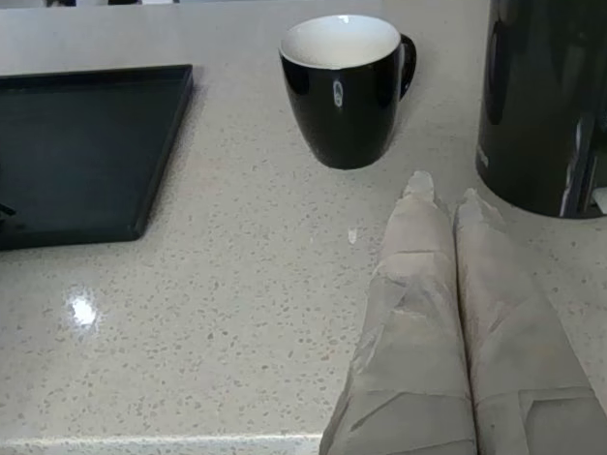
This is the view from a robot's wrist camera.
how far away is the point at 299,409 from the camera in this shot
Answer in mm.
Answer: About 346 millimeters from the camera.
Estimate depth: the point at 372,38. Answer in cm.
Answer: The depth is 49.6 centimeters.
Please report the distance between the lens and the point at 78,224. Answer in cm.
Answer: Roughly 48.7 centimeters.
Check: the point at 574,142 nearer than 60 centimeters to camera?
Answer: Yes
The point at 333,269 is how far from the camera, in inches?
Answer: Depth: 16.7 inches.
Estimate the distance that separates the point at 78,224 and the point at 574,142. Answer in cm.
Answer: Roughly 35.7 centimeters.
